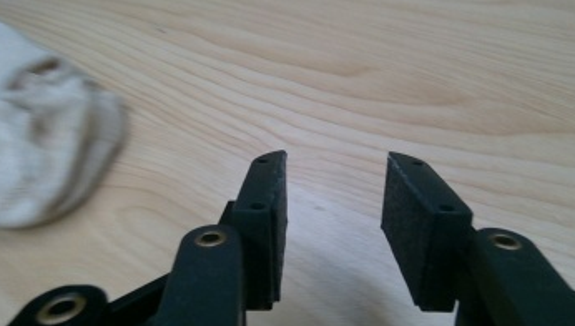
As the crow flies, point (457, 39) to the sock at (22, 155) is 23 centimeters.
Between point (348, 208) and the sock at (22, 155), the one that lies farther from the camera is the sock at (22, 155).
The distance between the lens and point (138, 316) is 7 centimeters.
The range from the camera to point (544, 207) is 13 centimeters.
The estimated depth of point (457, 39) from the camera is 20 centimeters.
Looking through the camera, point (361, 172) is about 15 centimeters away.
